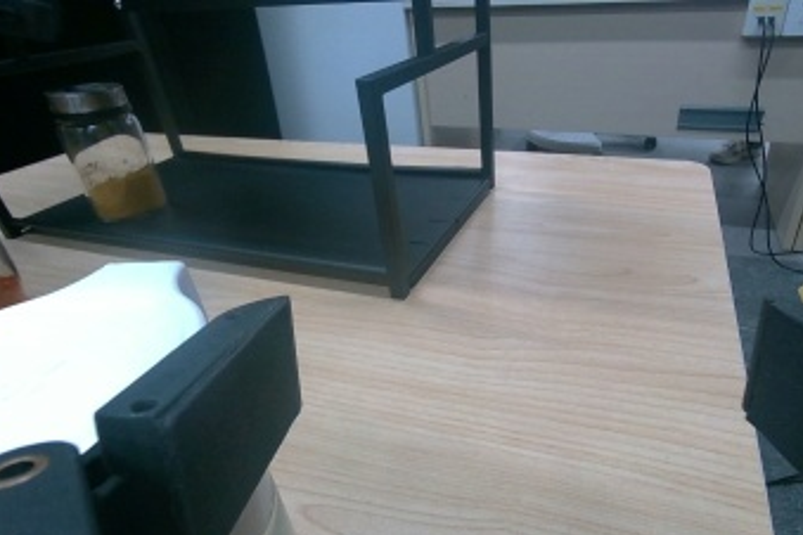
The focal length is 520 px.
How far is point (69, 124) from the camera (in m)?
0.467
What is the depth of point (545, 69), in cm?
157.4
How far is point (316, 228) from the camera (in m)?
0.451
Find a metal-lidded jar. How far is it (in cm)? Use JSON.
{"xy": [103, 147], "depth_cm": 47.3}
